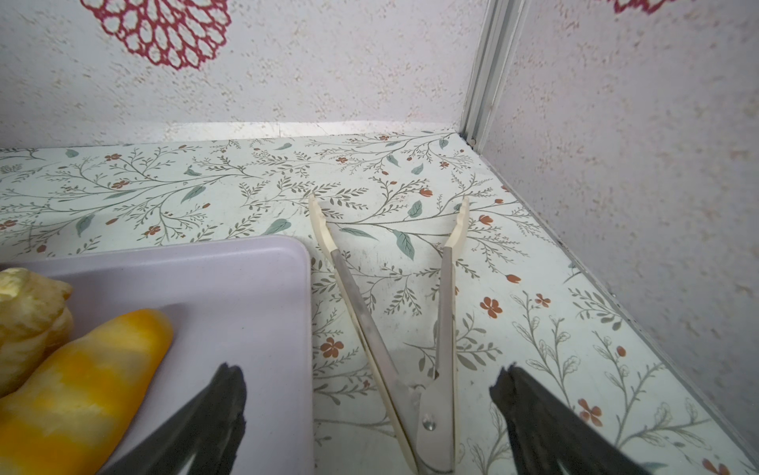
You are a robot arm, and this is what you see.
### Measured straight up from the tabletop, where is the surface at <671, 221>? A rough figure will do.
0.04 meters

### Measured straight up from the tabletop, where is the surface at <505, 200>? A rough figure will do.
0.00 meters

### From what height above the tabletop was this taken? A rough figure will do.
0.18 meters

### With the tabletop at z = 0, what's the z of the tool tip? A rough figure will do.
0.08 meters

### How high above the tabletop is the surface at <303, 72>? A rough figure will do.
0.07 meters

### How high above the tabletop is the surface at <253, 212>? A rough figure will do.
0.00 meters

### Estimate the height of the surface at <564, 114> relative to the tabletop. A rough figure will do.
0.07 meters

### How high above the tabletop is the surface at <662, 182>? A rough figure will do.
0.06 meters

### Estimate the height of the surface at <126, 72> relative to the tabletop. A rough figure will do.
0.07 meters

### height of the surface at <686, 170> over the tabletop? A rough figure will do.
0.08 meters

